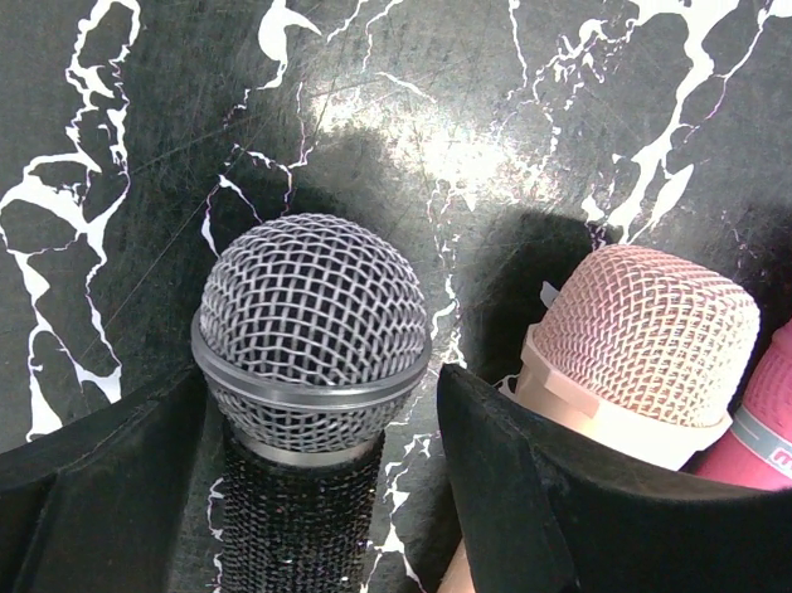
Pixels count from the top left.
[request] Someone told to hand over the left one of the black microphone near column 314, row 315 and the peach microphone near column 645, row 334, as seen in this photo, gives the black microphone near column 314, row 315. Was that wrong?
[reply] no
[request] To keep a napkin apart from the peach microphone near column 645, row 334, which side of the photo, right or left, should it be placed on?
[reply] left
